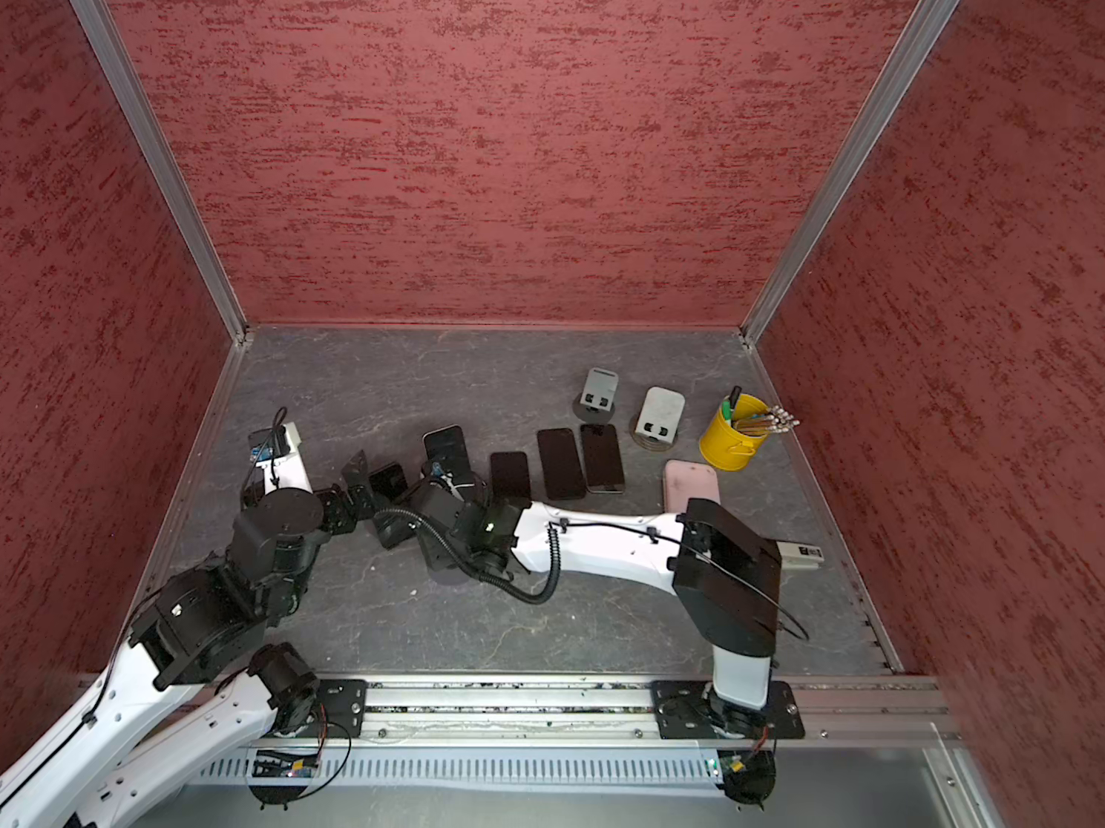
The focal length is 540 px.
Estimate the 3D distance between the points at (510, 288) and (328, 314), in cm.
42.3
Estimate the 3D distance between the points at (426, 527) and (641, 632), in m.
0.427
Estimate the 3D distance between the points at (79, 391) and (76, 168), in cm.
31.6
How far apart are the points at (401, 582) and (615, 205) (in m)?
0.775
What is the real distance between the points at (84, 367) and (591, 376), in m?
0.835
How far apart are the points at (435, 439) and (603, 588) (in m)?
0.364
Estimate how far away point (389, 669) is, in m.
0.797
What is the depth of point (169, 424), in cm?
100.6
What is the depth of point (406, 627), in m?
0.829
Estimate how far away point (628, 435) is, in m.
1.053
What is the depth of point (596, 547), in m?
0.544
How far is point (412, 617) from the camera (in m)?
0.838
